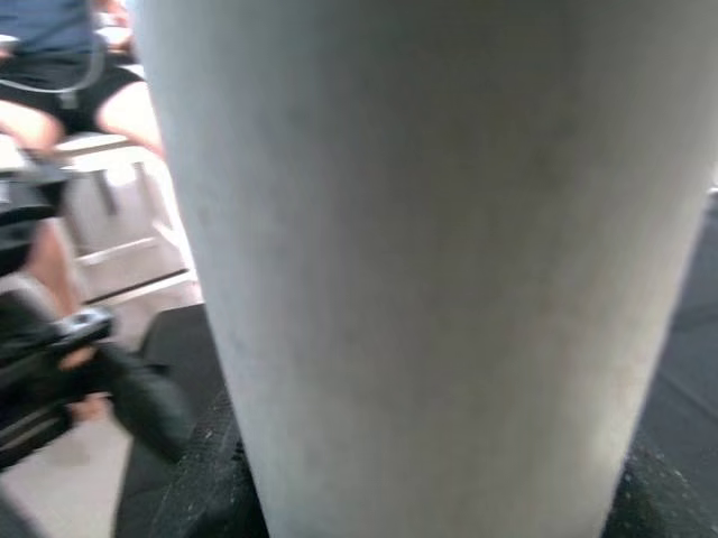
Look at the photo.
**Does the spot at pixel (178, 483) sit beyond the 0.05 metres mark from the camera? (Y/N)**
Y.

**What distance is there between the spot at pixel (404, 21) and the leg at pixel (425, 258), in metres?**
0.020 metres.

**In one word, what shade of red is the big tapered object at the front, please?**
Grey

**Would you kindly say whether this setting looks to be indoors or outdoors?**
Indoors, it appears

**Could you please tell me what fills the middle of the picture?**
It is a smooth, rounded object that narrows towards the bottom, seen very close up.

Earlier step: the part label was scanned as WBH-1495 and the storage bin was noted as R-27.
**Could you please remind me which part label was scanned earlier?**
WBH-1495

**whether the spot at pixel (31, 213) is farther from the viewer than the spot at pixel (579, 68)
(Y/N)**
Y.

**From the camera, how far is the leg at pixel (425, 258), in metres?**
0.042 metres.

